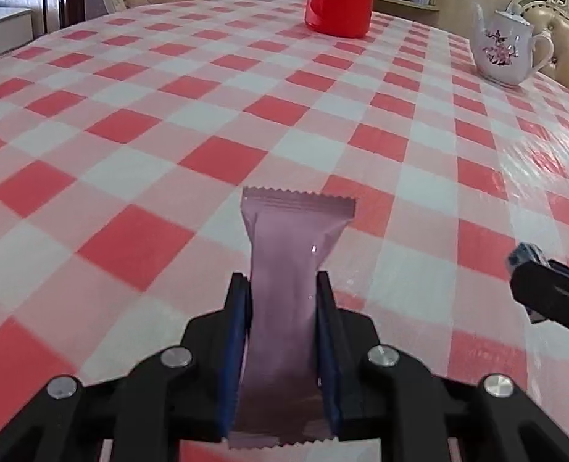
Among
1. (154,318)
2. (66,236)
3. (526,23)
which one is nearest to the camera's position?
(154,318)

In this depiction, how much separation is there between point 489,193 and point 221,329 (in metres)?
0.314

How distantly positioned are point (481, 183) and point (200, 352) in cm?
33.2

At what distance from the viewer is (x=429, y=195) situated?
30.5 cm

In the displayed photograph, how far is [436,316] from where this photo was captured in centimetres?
21.1

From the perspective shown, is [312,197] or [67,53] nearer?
[312,197]

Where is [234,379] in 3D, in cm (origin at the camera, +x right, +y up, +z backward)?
(-1.1, -3.4, -8.3)

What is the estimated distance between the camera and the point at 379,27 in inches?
32.59

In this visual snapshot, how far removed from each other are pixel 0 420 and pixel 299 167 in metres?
0.274

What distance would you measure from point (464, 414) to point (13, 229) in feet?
0.869

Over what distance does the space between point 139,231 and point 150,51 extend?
38.6 cm

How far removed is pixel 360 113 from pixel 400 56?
1.081 ft

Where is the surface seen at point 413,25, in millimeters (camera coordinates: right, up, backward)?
(373, 579, -928)

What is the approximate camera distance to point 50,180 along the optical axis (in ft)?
0.828

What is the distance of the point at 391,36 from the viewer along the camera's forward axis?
0.772 m

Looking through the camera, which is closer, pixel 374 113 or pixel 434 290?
pixel 434 290

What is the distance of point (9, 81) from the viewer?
38.5cm

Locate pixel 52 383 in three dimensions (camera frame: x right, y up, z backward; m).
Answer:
(-0.048, -0.034, -0.065)

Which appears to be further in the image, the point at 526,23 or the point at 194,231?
the point at 526,23

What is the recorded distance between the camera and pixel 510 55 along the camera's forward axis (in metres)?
0.572

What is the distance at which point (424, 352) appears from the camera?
19.1cm

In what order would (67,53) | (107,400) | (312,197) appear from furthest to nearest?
(67,53), (312,197), (107,400)

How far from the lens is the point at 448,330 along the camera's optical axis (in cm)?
20.4
